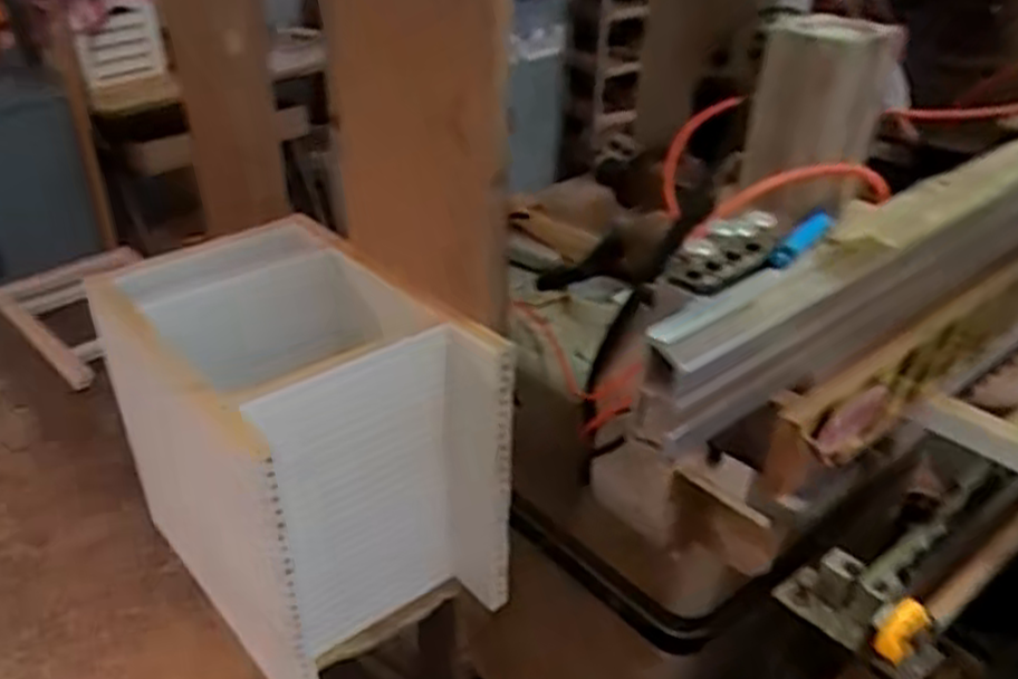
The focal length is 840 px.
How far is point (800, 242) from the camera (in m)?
0.54
